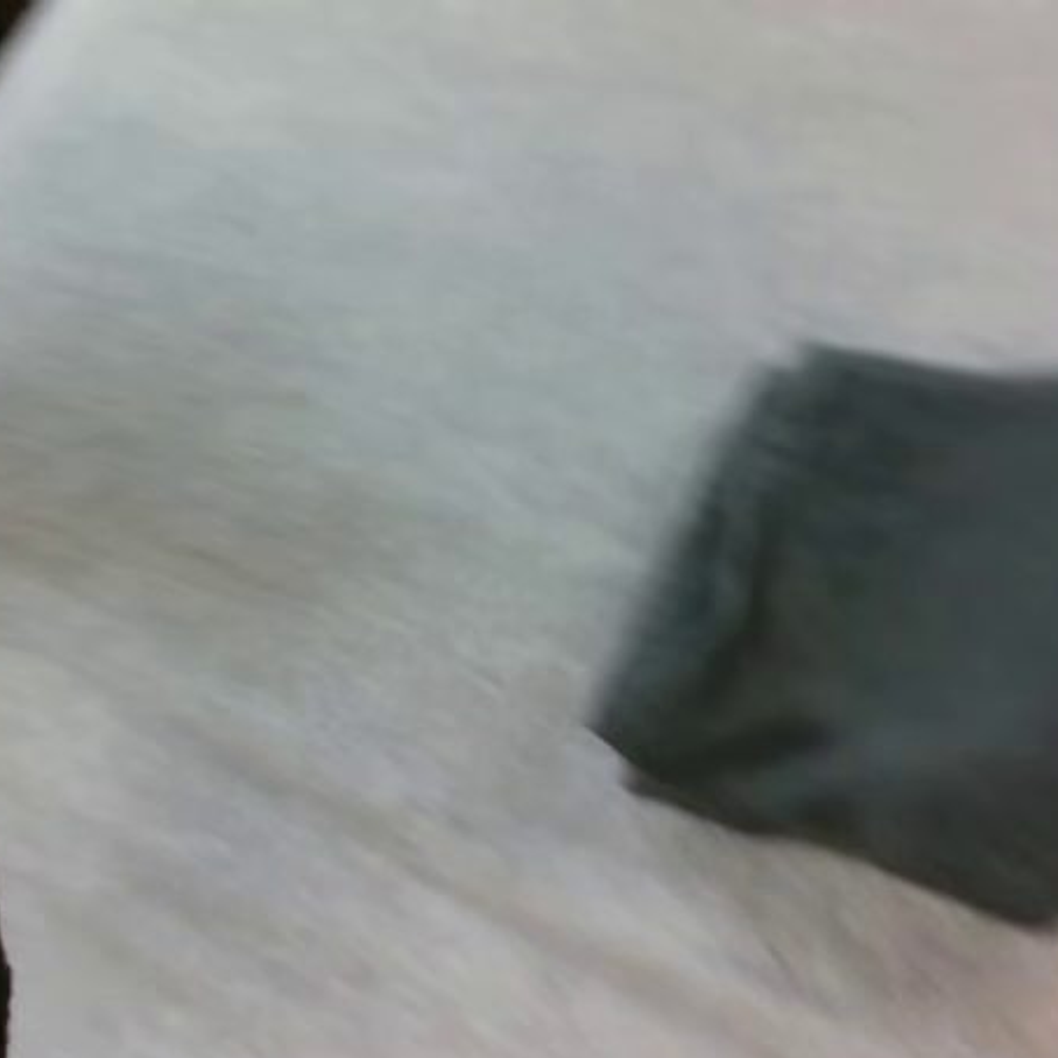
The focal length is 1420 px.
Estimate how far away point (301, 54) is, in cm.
66.6
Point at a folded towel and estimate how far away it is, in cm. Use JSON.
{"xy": [933, 686], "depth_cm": 40.1}
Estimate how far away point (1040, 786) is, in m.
0.377
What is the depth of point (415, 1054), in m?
0.443
